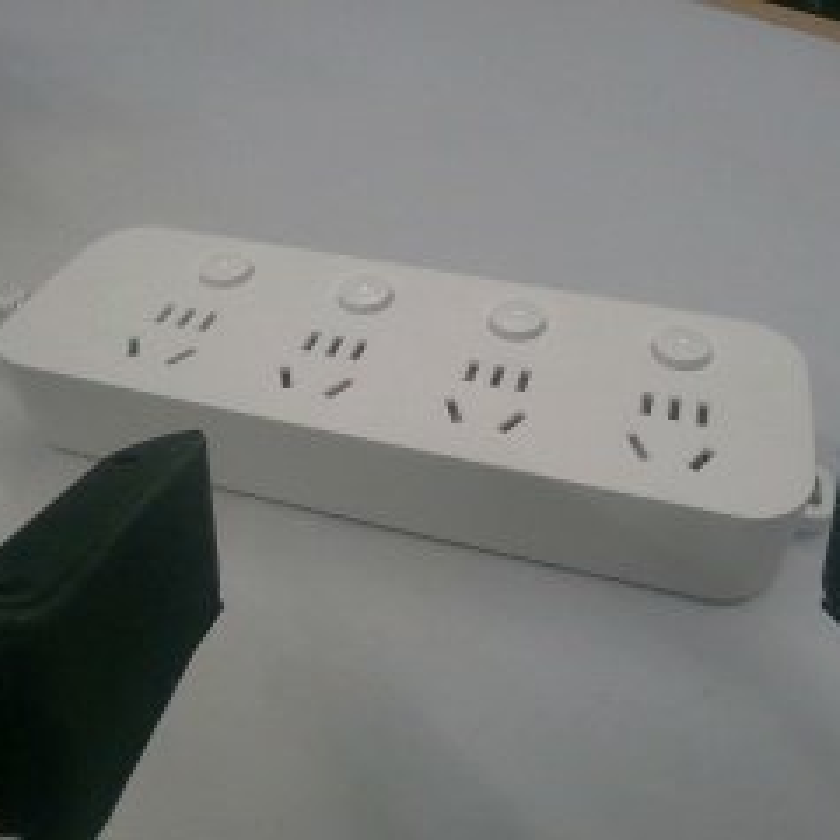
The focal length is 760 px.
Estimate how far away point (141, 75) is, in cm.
40.1
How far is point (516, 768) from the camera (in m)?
0.150
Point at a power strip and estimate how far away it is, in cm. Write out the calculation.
Position in the image: (554, 428)
Edges: (13, 318), (816, 478)
Span in pixels = sqrt((816 - 13)^2 + (478 - 318)^2) = 819 px
True span ≈ 20.0 cm
Depth = focal length * true span / span in pixels = 760 * 20.0 / 819 = 18.6 cm
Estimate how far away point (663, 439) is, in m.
0.168
